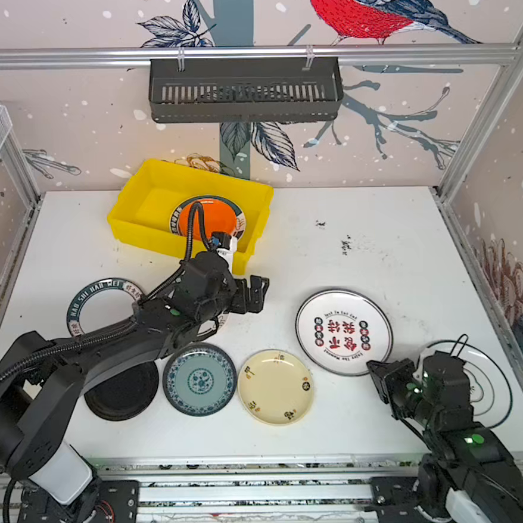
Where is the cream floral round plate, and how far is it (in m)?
(276, 385), 0.888 m
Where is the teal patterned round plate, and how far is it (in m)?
(201, 378), 0.890 m
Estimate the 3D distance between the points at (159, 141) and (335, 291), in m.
0.597
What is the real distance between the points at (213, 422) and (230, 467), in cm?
8.2
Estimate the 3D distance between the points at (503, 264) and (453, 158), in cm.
34.3
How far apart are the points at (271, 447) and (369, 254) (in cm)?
54.4
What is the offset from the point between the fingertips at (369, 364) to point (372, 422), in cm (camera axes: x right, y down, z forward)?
-0.7, 10.2, -3.5
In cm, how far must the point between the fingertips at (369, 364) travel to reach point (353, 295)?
15.6
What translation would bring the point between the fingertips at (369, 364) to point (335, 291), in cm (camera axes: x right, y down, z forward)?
-3.9, -13.1, 10.8
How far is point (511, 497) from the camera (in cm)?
54.1
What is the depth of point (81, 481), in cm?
62.3
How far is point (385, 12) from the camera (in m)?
0.931
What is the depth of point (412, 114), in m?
1.125
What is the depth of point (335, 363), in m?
0.872
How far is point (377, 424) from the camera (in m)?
0.830
